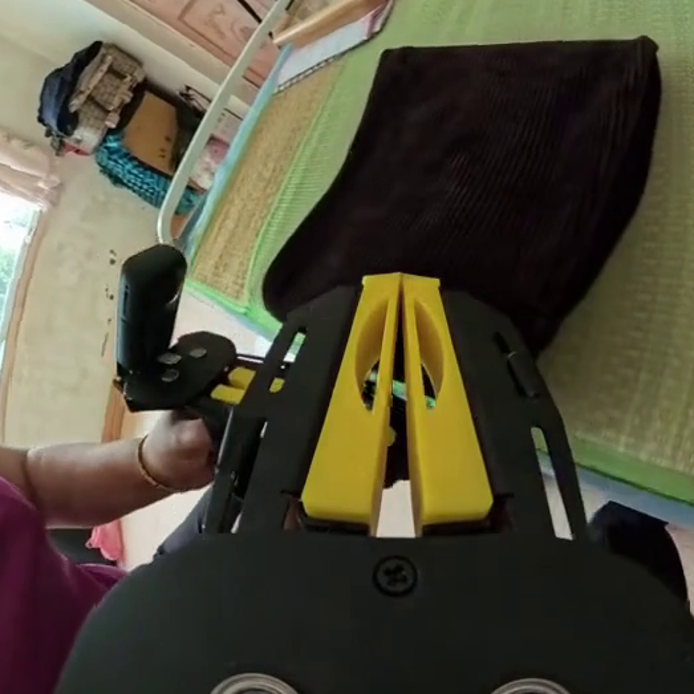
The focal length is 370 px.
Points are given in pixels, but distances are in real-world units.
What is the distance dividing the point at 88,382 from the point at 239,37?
2849 millimetres

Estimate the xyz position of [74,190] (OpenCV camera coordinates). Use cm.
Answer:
(-216.8, -110.2, 236.1)

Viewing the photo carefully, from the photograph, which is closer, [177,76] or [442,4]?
[442,4]

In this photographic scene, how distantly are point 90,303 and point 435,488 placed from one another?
339.9 cm

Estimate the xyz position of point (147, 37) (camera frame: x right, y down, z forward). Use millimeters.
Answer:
(-1192, -1628, 1482)

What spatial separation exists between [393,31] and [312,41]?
12.90 inches

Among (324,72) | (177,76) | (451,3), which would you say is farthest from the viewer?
(177,76)

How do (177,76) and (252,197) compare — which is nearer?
(252,197)

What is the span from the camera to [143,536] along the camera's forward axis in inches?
95.58

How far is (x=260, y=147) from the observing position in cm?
80.2

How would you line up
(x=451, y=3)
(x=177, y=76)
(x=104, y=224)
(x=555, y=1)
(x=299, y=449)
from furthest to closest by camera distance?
(x=104, y=224) → (x=177, y=76) → (x=451, y=3) → (x=555, y=1) → (x=299, y=449)

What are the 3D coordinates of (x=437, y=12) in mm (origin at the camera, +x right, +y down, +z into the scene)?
(146, -601, 491)

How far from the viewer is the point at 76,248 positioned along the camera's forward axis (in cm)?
251.5

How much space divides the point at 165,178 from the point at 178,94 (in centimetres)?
56.6

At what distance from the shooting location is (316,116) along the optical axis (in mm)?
663

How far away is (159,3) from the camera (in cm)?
128.8

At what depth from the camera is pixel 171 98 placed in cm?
206.3

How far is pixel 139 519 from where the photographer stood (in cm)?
251.2

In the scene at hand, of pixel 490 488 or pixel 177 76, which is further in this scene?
pixel 177 76

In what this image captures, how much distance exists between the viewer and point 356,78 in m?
0.604

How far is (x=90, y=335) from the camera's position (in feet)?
9.089

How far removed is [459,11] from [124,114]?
90.16 inches
